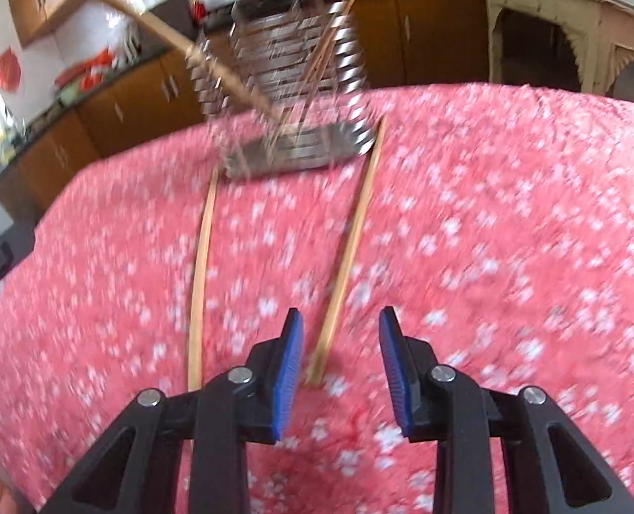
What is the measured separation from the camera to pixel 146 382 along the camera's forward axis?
154mm

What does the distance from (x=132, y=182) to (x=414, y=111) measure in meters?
0.35

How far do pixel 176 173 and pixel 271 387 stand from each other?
0.31 meters

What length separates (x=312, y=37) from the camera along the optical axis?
19.2 cm

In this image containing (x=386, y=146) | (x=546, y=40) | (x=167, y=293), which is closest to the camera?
(x=167, y=293)

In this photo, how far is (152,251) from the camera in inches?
9.15

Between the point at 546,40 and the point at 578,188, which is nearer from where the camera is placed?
the point at 578,188

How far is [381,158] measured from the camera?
0.24 m

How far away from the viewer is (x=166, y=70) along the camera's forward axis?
3.805 ft

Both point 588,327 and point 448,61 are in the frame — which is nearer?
point 588,327

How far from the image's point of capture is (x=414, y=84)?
3.887 ft

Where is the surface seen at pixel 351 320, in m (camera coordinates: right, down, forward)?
(0.017, 0.032, 0.154)

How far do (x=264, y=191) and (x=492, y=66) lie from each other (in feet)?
4.30

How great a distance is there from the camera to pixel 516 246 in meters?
0.15

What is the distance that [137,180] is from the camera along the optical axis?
33.9 cm

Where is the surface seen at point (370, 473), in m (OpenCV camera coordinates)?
(0.020, 0.091, 0.103)

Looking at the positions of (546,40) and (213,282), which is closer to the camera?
(213,282)

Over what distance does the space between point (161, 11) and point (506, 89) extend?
2.02 metres

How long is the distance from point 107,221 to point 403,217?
31.5cm

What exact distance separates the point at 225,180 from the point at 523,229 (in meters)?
0.25

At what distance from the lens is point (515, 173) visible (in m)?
0.19

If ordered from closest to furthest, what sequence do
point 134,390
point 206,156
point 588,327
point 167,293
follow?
point 588,327
point 134,390
point 167,293
point 206,156

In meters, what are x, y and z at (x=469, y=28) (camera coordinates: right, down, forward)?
(0.631, -0.976, 0.920)
